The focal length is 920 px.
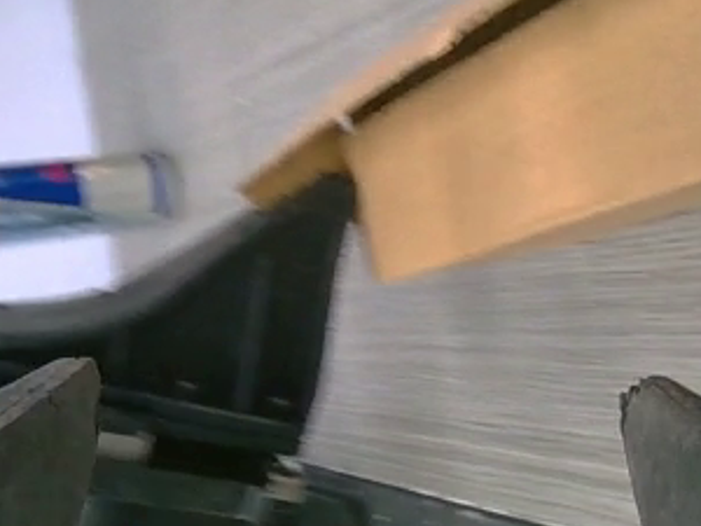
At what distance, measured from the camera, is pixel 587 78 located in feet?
0.68

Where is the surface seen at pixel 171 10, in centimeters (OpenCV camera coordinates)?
(-11.5, -16.3, 59.7)

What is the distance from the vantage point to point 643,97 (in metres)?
0.20

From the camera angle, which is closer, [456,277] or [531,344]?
[531,344]

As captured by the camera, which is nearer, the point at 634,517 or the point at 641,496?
the point at 641,496

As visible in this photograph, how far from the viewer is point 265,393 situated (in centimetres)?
27.4

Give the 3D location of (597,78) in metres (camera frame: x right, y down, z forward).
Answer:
(0.056, -0.042, 0.206)

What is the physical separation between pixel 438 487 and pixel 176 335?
0.700ft

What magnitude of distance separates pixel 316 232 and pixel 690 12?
13.4cm

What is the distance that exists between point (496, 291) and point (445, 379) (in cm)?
5.9

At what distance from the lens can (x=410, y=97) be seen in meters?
0.26

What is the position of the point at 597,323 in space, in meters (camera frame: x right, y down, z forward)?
(0.092, 0.023, 0.337)

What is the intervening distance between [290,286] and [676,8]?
13.9 cm

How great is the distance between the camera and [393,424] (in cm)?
45.9

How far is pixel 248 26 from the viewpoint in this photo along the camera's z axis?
517 mm

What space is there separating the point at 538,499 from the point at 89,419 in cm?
26.8

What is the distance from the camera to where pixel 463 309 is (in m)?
0.40

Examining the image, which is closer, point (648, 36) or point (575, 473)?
point (648, 36)

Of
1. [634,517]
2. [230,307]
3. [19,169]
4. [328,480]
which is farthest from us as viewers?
[19,169]

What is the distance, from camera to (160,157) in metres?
0.64

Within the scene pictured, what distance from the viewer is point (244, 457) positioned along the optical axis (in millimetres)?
266

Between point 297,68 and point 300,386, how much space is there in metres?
0.25

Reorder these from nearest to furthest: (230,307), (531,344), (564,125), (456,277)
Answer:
(564,125) → (230,307) → (531,344) → (456,277)
